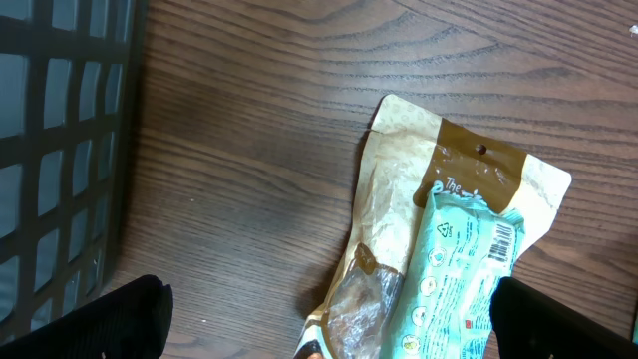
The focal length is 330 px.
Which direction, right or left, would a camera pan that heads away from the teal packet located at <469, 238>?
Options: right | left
left

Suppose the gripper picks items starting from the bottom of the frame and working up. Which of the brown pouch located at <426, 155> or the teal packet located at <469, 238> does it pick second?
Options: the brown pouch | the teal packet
the brown pouch

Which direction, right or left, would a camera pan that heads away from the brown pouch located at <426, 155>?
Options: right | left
left

